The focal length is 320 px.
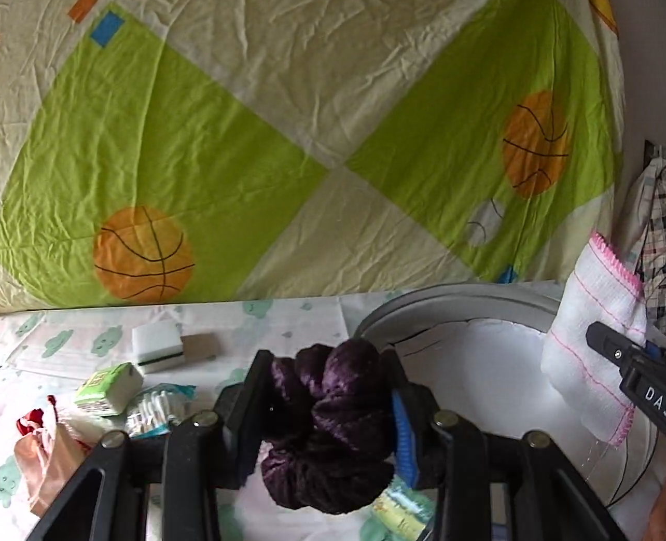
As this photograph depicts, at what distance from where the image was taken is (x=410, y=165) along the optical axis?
37.0cm

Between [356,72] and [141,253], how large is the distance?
1.079 feet

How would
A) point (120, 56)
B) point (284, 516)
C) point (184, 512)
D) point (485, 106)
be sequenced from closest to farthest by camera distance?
point (184, 512) < point (284, 516) < point (120, 56) < point (485, 106)

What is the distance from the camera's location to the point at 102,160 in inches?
10.94

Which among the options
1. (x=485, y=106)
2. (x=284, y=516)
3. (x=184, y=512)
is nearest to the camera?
(x=184, y=512)

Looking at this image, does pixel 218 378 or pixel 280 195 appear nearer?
pixel 218 378

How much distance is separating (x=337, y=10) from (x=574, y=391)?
411 millimetres

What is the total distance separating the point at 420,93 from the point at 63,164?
17.17 inches

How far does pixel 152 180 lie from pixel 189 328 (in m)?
0.185

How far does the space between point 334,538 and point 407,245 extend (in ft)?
1.157

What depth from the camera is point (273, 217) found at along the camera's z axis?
1.191ft

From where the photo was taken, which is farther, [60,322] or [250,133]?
[60,322]

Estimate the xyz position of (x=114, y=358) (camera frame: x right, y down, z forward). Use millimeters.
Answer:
(-257, 103, 300)

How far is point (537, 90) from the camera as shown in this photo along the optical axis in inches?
12.81

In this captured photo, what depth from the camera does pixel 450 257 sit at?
0.428m

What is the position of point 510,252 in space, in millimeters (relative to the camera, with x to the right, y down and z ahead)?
(273, -29, 435)

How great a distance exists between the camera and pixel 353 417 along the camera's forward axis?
8.9 cm

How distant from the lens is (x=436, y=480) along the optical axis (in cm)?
6.6

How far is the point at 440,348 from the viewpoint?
0.313 metres

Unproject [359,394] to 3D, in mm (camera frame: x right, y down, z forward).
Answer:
(8, 39, 93)

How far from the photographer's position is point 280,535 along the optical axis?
5.83 inches

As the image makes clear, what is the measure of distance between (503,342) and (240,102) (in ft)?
1.236
